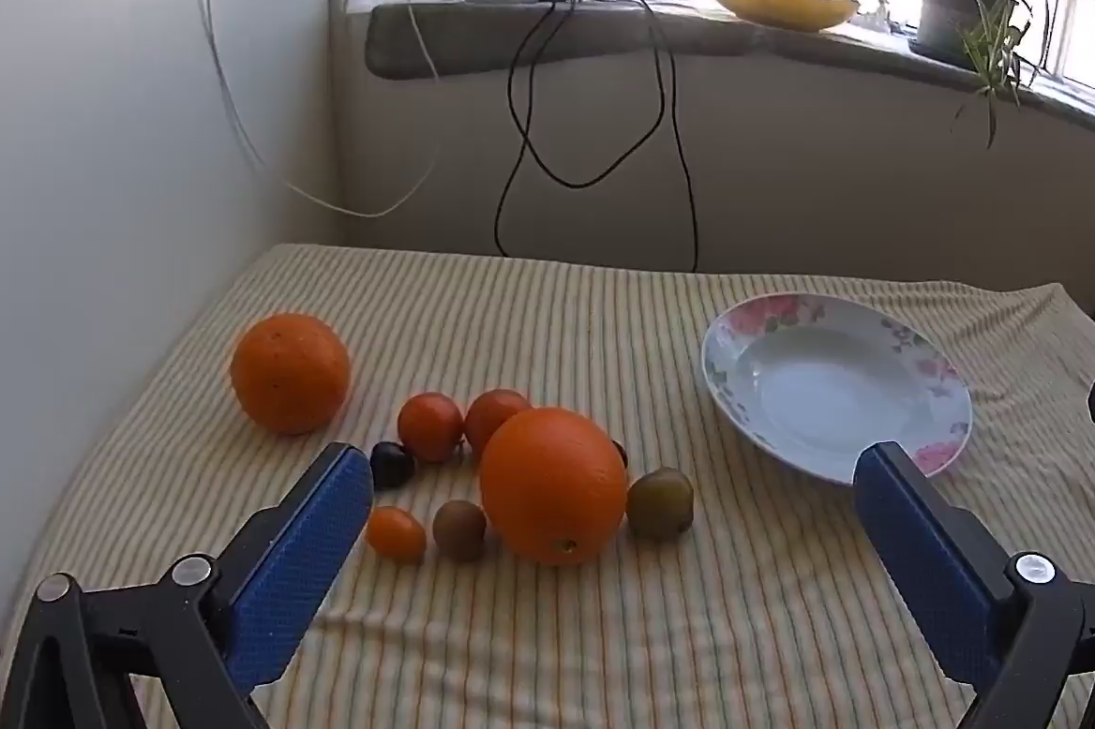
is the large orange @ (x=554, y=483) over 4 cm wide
Yes
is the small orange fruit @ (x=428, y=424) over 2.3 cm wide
Yes
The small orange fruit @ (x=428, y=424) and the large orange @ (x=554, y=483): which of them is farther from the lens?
The small orange fruit
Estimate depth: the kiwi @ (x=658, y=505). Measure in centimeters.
24.5 cm
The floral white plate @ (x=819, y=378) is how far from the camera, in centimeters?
35.6 cm
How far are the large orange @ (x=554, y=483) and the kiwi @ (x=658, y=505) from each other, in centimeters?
5.7 cm
